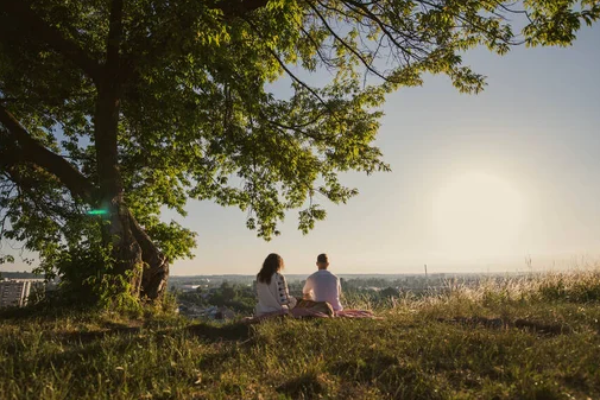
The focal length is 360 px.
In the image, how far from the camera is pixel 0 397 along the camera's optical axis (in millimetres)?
3083

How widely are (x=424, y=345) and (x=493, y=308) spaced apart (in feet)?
13.3

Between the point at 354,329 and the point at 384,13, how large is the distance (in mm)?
7194

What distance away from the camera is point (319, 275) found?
8.69 meters

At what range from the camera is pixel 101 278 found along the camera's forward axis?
25.2ft

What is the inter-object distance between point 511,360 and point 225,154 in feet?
28.1

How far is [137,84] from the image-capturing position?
9494 mm

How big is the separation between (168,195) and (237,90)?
292 inches

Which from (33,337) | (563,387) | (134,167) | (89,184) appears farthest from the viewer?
(134,167)

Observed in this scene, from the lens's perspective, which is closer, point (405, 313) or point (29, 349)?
point (29, 349)

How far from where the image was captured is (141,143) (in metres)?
12.2

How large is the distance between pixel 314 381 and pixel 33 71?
8442mm

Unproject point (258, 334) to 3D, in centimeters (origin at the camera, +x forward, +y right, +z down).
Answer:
(581, -67, 214)

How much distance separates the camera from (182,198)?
49.1 ft

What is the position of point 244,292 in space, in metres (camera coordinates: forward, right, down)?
(58.88, -9.14, 15.02)

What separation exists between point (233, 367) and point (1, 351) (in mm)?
2843

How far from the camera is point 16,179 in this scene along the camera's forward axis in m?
11.4

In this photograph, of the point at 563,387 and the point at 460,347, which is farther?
the point at 460,347

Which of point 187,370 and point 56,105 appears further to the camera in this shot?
point 56,105

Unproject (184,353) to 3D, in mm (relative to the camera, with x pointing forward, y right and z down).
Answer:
(4781, -1530, 2025)

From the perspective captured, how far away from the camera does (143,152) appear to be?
12.9 metres

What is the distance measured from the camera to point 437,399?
353 centimetres

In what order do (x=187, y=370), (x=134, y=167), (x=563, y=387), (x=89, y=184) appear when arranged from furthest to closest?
(x=134, y=167), (x=89, y=184), (x=187, y=370), (x=563, y=387)
